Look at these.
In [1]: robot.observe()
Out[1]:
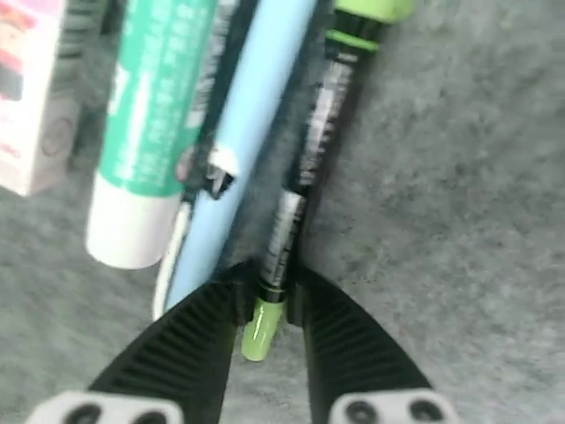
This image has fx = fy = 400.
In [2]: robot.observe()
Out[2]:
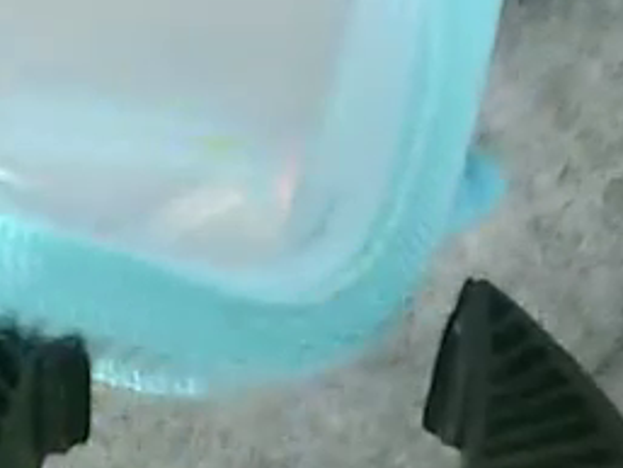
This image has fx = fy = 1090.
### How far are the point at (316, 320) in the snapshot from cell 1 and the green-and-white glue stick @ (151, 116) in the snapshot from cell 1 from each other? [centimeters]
Approximately 6.1 centimeters.

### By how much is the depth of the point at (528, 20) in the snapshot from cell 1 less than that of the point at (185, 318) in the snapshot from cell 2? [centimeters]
3.8 centimeters.

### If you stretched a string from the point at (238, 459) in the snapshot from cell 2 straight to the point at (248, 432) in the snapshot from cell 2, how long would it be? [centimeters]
Approximately 0.8 centimeters.

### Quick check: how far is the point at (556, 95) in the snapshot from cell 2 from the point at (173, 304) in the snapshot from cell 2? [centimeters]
Approximately 14.0 centimeters.

